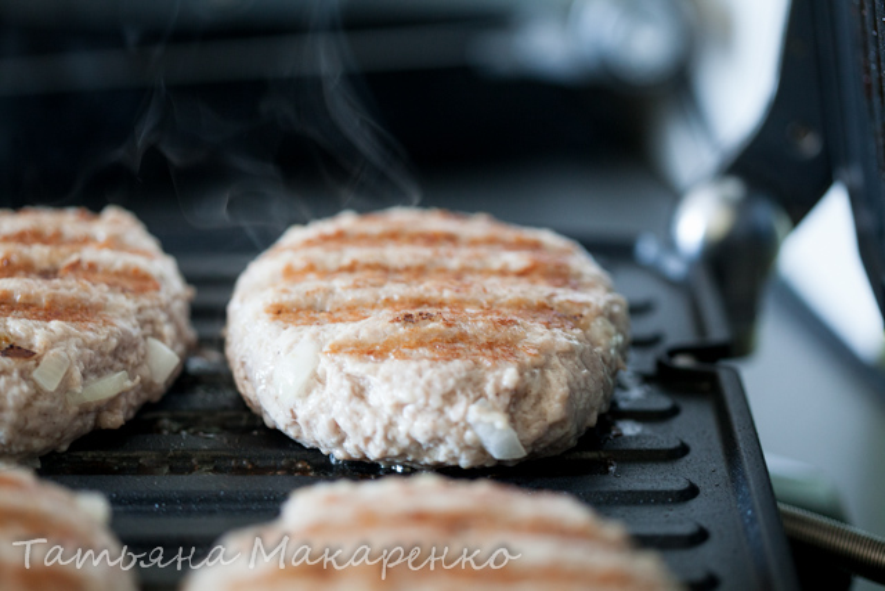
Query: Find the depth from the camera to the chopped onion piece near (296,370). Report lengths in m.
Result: 0.306 m.
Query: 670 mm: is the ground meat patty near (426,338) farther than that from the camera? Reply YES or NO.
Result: NO
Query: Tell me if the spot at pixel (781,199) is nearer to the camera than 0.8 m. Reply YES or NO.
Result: YES
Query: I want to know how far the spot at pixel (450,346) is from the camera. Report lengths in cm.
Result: 30.4 cm.
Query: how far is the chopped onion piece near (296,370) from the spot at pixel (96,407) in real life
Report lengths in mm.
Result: My estimate is 49 mm.
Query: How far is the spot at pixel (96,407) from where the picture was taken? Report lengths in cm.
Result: Its depth is about 31.1 cm.
